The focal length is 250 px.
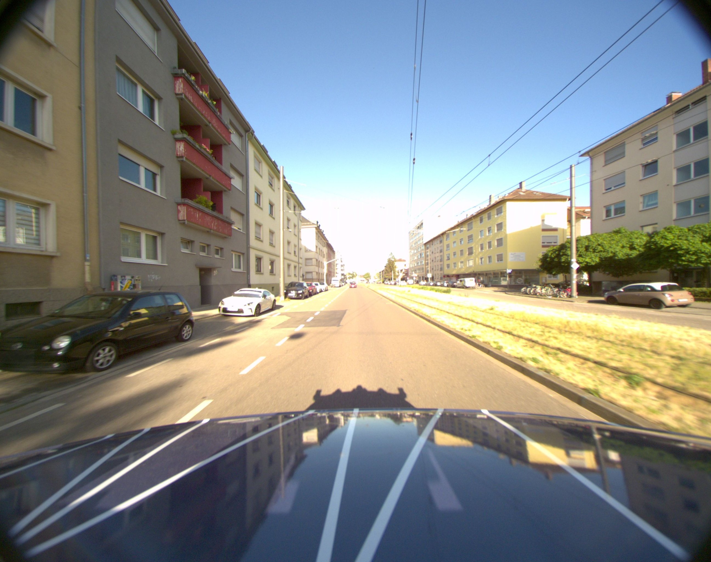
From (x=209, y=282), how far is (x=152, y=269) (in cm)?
445

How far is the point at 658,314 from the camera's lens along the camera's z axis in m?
11.7

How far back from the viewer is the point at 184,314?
23.1 feet

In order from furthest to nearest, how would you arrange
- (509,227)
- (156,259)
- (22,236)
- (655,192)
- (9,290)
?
(509,227) → (655,192) → (156,259) → (22,236) → (9,290)

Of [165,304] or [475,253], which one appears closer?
[165,304]

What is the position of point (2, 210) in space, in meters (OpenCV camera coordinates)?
(-9.28, -1.93, 6.55)

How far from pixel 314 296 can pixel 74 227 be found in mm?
20561

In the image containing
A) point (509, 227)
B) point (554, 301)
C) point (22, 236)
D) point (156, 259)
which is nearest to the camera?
point (22, 236)

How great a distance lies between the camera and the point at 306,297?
1016 inches

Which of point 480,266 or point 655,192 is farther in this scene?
point 480,266

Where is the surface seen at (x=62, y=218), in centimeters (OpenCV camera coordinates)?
(-908, -199, 769)

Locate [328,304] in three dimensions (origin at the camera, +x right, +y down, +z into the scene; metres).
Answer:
(-2.03, 1.52, 18.02)

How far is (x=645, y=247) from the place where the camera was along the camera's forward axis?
670 inches

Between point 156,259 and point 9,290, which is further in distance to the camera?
point 156,259

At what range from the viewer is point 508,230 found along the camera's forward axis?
42.4 metres

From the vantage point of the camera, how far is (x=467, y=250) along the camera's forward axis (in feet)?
190

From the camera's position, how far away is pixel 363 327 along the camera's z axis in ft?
29.4

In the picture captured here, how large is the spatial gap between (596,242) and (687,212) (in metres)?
7.68

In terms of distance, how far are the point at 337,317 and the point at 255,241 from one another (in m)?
14.3

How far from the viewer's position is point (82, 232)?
8253mm

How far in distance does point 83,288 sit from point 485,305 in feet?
52.9

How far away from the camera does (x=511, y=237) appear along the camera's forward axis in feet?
139

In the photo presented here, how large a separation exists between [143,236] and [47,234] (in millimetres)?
3516
